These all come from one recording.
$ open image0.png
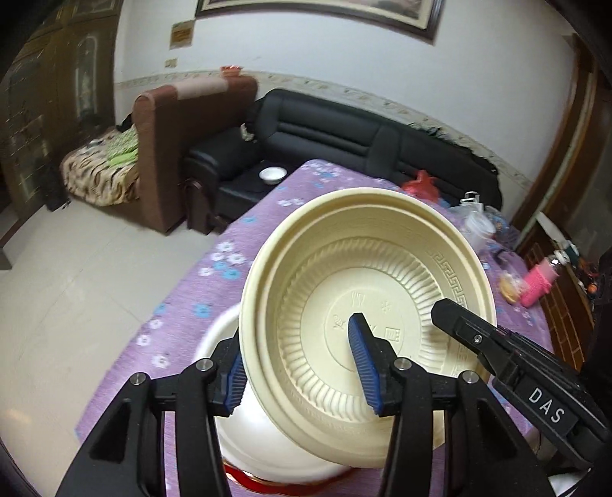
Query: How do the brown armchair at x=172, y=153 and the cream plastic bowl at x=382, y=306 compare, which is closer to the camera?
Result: cream plastic bowl
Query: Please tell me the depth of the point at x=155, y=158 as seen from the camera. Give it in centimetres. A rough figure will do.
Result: 95
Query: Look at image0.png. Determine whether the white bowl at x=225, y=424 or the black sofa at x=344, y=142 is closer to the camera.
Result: white bowl
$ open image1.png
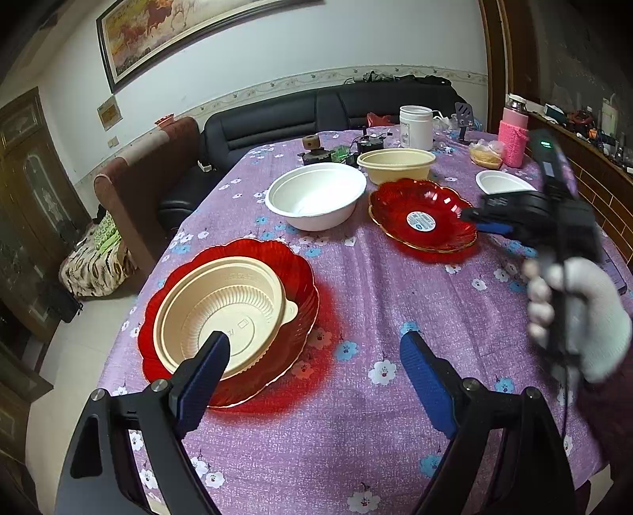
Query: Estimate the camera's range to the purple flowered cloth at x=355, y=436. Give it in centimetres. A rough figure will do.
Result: 16
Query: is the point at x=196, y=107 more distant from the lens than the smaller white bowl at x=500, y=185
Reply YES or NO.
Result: YES
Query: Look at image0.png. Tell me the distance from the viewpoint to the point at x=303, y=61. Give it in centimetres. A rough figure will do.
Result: 126
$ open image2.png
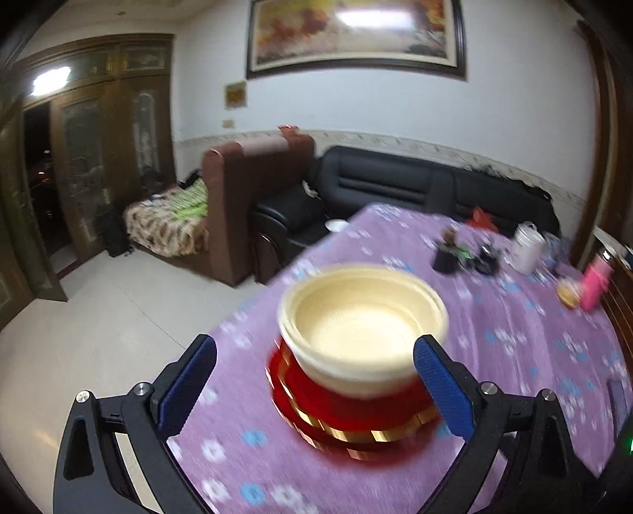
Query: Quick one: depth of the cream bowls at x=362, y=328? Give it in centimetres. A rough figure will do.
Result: 24
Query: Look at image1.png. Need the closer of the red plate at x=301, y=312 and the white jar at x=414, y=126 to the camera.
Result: red plate
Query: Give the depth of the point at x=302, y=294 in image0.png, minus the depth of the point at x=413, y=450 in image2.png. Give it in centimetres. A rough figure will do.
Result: -5
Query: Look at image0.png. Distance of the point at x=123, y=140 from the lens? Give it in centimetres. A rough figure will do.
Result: 135
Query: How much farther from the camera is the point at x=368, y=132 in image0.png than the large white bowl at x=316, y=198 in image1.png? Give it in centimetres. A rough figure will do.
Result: 89
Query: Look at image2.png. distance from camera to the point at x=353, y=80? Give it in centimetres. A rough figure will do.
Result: 146
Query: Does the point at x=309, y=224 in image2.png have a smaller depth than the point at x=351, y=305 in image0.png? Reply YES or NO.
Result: NO
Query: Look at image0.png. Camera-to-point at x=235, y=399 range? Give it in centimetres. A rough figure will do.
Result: 7
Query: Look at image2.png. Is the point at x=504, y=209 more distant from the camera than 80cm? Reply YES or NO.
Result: YES
